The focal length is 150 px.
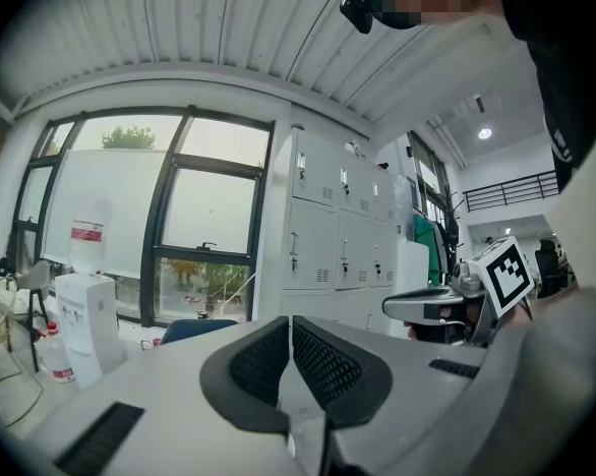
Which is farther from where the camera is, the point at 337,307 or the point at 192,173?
the point at 192,173

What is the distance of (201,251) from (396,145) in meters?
3.221

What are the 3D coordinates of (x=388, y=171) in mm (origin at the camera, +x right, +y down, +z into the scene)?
(774, -572, 1171)

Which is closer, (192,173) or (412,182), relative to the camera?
(192,173)

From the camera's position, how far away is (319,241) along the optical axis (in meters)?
0.813

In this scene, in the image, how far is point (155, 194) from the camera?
3.332 feet

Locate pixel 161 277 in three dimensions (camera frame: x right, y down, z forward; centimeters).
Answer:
(-125.0, 35.7, 109.6)

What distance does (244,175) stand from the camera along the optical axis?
1416 millimetres

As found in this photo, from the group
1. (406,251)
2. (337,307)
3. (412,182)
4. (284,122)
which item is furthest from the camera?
(412,182)

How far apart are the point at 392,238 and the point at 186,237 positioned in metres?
1.710

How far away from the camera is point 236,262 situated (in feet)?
4.324

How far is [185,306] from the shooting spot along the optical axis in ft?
3.848

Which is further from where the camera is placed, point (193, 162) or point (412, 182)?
point (412, 182)

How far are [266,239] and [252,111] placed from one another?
1.506 m

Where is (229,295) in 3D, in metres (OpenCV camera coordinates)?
(-0.658, 0.555, 1.348)

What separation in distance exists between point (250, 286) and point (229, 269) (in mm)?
263

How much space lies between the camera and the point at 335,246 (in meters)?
0.850

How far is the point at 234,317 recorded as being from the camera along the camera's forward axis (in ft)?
4.498

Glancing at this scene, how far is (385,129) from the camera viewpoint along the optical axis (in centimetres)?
161.4

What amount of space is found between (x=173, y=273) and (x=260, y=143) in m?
1.612

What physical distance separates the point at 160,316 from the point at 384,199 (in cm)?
223.3

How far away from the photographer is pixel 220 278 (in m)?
1.319

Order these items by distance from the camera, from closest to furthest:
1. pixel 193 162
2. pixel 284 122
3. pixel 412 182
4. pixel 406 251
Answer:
pixel 406 251 → pixel 193 162 → pixel 284 122 → pixel 412 182
